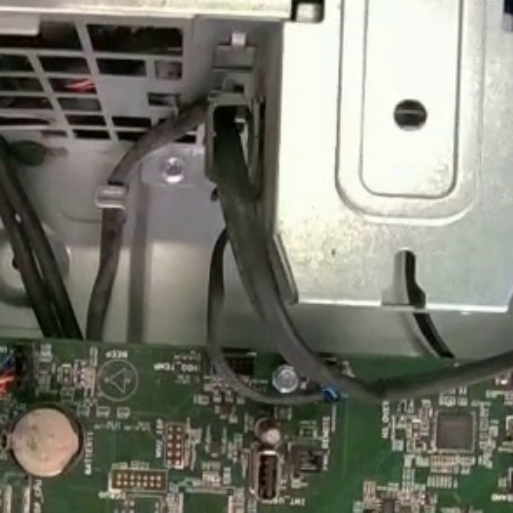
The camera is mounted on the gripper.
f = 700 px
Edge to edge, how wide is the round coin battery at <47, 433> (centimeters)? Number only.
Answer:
2.1
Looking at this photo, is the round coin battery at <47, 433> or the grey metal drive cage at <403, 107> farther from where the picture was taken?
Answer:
round coin battery
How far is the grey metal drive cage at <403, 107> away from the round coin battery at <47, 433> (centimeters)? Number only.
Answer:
13.0
